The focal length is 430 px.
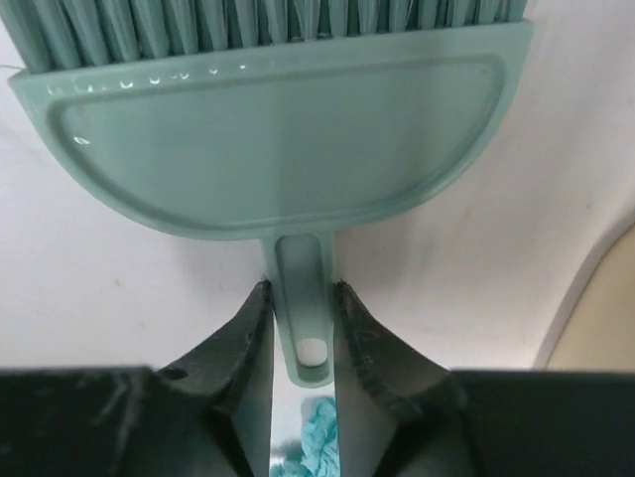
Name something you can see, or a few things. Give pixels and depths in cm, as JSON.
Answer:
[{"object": "teal hand brush", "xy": [275, 149], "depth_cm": 10.9}]

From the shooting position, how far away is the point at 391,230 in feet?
0.47

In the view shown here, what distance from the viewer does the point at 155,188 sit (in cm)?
11.2

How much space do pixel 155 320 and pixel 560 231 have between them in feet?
0.48

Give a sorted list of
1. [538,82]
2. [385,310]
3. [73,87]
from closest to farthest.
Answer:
[73,87], [538,82], [385,310]

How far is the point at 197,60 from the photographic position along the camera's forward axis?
0.310 ft

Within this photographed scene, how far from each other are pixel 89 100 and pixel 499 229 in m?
0.13

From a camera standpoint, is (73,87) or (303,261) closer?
(73,87)

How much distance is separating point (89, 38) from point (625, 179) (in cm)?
15.7

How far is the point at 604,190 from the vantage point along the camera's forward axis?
0.459 ft

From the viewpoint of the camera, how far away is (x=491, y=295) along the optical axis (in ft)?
0.54

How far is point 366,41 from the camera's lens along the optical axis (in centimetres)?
9.5

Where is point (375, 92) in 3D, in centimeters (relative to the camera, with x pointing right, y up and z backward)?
(1.4, 3.5, -10.3)

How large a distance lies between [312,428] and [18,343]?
0.406 feet

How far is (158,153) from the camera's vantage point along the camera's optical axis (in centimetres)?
10.7

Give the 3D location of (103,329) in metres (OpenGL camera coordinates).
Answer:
(-0.080, -0.034, -0.158)

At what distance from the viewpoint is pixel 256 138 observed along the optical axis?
10.6cm

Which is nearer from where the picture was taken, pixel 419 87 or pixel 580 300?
pixel 419 87
